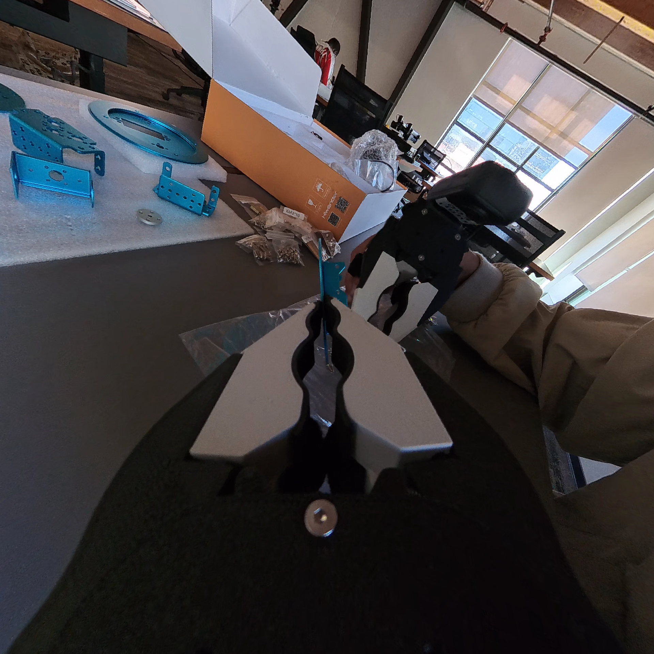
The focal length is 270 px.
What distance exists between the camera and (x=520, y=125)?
15.832 ft

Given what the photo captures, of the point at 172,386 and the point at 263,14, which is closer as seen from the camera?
the point at 172,386

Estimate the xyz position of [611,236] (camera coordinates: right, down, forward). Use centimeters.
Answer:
(440.6, -139.8, 424.3)

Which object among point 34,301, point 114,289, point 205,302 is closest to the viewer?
point 34,301

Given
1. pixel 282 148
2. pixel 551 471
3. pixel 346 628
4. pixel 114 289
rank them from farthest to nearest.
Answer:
pixel 551 471 → pixel 282 148 → pixel 114 289 → pixel 346 628

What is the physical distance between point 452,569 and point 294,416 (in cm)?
4.4

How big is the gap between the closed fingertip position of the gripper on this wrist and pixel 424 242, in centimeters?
15.0

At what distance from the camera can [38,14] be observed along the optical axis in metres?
0.687

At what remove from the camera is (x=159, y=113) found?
1.436ft

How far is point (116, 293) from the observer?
0.192m

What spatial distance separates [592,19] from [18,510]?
6.842m

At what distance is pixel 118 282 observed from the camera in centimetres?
19.9

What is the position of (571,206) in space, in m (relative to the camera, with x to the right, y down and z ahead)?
(4.291, -2.120, 4.818)

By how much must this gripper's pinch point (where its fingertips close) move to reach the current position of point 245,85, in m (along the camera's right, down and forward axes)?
(-0.144, -0.414, 0.333)

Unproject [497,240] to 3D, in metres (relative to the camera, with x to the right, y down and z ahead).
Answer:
(1.244, -0.629, 1.999)

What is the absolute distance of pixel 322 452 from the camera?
0.188 meters

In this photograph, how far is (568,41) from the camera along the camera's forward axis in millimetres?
4116

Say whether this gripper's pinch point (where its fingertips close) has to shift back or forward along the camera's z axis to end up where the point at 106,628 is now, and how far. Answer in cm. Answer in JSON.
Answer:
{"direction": "back", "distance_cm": 11.5}

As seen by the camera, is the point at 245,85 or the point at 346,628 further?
the point at 245,85

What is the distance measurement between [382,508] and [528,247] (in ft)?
7.860

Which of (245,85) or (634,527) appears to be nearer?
(634,527)

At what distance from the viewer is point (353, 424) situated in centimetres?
7.1

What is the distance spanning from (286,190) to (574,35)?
6.639 m

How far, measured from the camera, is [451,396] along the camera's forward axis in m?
0.079

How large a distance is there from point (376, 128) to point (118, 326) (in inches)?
91.44

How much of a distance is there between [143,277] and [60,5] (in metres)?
1.094

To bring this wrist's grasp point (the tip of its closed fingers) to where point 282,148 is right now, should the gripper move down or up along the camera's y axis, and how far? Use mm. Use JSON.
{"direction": "up", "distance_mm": 245}
